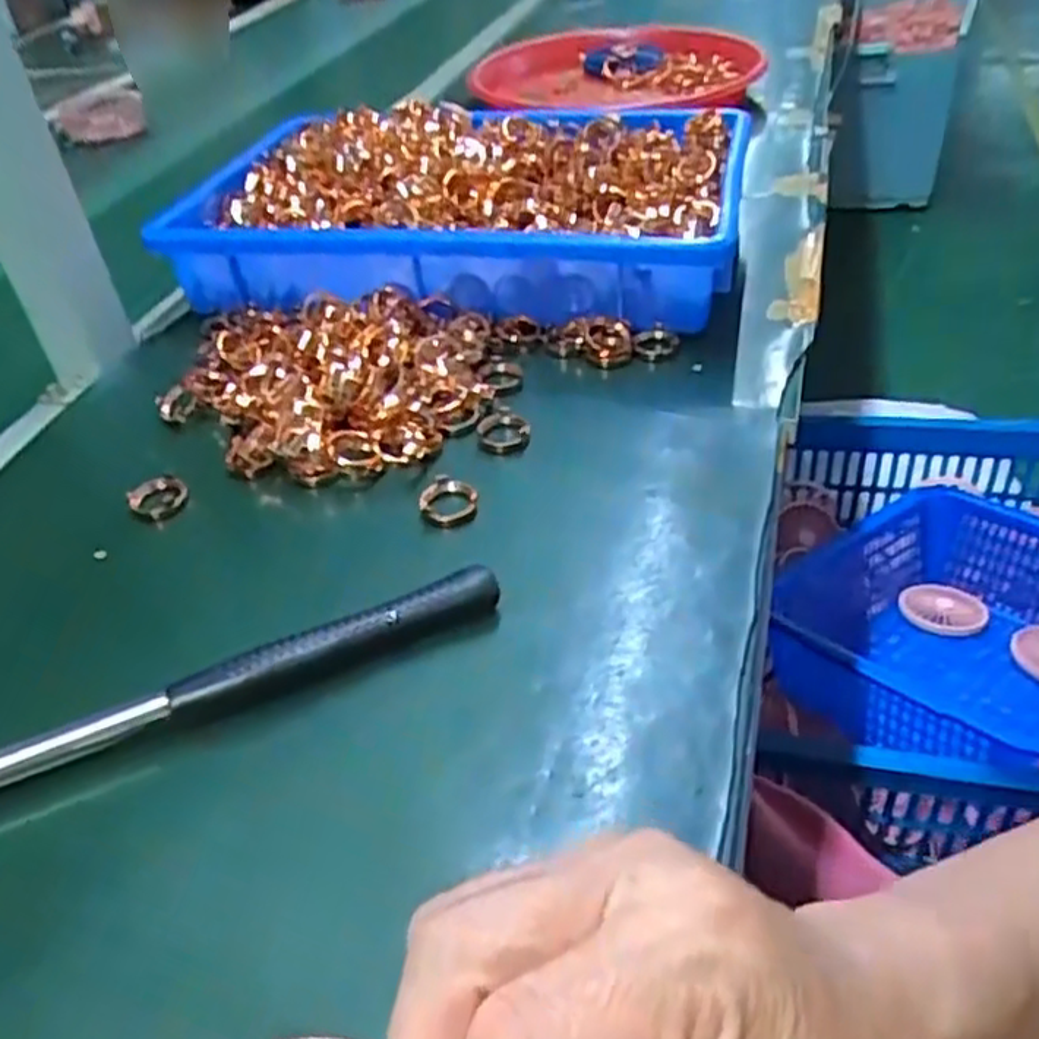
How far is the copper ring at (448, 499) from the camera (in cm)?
43.1
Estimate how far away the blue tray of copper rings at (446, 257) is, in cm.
61.4
